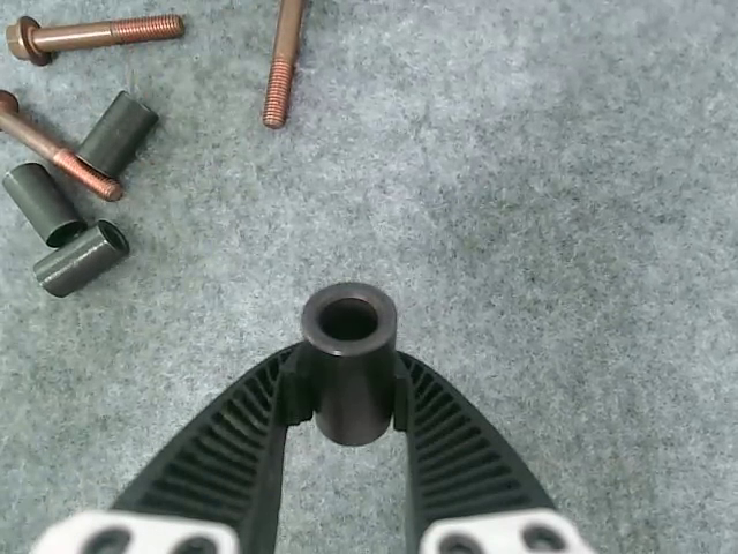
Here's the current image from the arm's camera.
In this picture, how far from the camera is pixel 62,454 in m? Leave out the unit.
0.225

How far away from the viewer does pixel 239,164 sit in m? Leave out the unit.
0.231

What distance is pixel 541,323 from the camera at in m? Leave out the unit.
0.215

Estimate, in the real 3D scene, the distance from pixel 465,206 to pixel 541,323. In m, please. Leave out the unit.
0.058

distance from camera to pixel 488,36 in m? Leave out the unit.
0.226

Checking: how far is pixel 459,247 from my camera right now in m? Leave out the unit.
0.220

Work out how far pixel 8,94 is from pixel 459,247. In m, please. Leave out the unit.
0.211

How far are pixel 239,164 and pixel 62,454 from each other in m? Leave out the unit.
0.147

